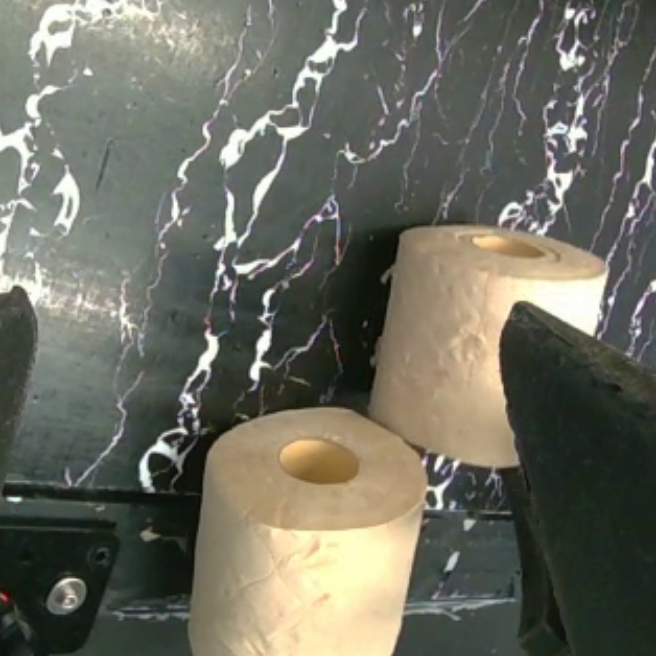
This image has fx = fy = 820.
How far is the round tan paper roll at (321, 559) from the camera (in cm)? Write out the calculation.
Physical span ≈ 10.6 cm
Endpoints: (196, 544), (410, 570)
Span in pixels = √((410 - 196)² + (570 - 544)²) = 216 px
Depth = focal length · physical span / span in pixels = 820 · 10.6 / 216 = 40.2 cm
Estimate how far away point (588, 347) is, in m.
0.12
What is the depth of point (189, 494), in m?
0.44
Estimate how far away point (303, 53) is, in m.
0.42
